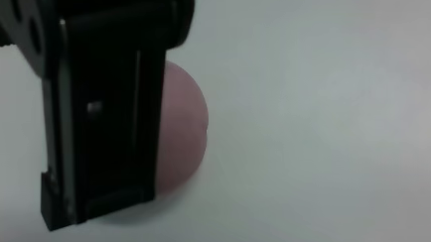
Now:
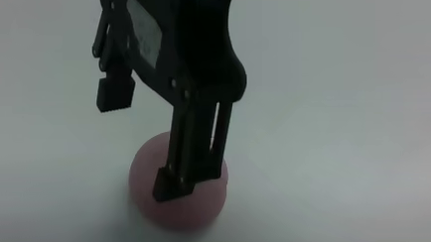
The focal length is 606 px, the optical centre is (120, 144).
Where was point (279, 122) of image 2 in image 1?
[277, 44]
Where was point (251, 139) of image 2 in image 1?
[241, 69]
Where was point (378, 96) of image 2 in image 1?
[407, 1]
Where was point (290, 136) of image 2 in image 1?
[292, 62]
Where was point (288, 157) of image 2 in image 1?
[290, 90]
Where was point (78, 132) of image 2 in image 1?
[12, 72]
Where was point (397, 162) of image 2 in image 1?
out of view
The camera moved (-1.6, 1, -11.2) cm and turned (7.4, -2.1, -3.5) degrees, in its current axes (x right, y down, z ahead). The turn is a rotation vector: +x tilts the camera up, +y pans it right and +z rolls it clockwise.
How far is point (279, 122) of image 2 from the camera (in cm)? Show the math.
Match in image 1: (277, 44)
Lens distortion: small
With the camera's turn undone = (277, 44) rotated by (-7.4, 2.1, 3.5) degrees = (302, 133)
Shift in x = 302 - 279 = 23 px
Pixels from centre = 302 - 120 = 182 px
Depth = (focal length · move right - pixels from centre · move ahead) / shift = (606 · (-1.6) - 182 · (-11.2)) / 23 = (-969.6 - (-2038.4)) / 23 = 1068.8 / 23 = 46.5 cm
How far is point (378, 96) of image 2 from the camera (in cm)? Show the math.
Match in image 1: (407, 1)
Lens distortion: small
With the camera's turn undone = (407, 1) rotated by (-7.4, 2.1, 3.5) degrees = (434, 98)
Shift in x = 434 - 378 = 56 px
Pixels from centre = 434 - 120 = 314 px
Depth = (focal length · move right - pixels from centre · move ahead) / shift = (606 · (-1.6) - 314 · (-11.2)) / 56 = (-969.6 - (-3516.8)) / 56 = 2547.2 / 56 = 45.5 cm
